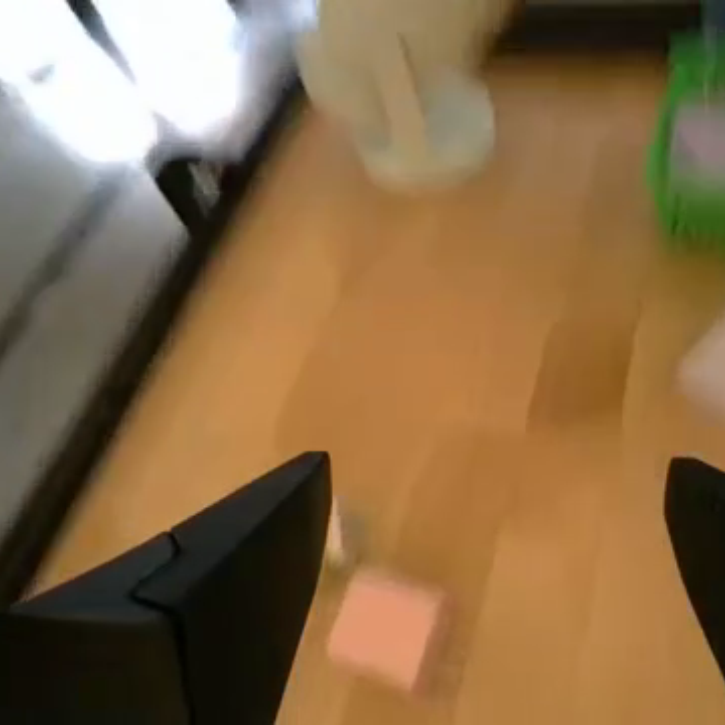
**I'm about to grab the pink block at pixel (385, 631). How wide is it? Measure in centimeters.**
4.4 centimeters

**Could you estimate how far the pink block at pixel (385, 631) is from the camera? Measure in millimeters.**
283 millimeters

